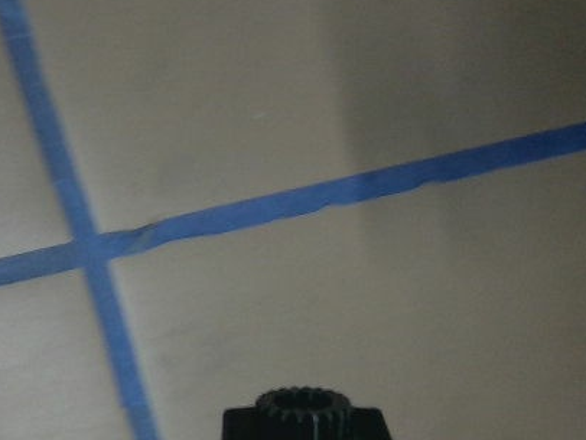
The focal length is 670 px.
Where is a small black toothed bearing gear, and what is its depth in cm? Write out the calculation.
Position in the image: (305, 433)
Edges: (260, 428), (350, 428)
Size in the image = 350 - 260 = 90 px
Physical size ≈ 2.0 cm
Distance from the camera = focal length · physical size / size in the image = 670 · 2.0 / 90 = 14.9 cm
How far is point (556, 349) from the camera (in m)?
0.254
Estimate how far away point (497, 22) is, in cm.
22.8
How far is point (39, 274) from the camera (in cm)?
24.1
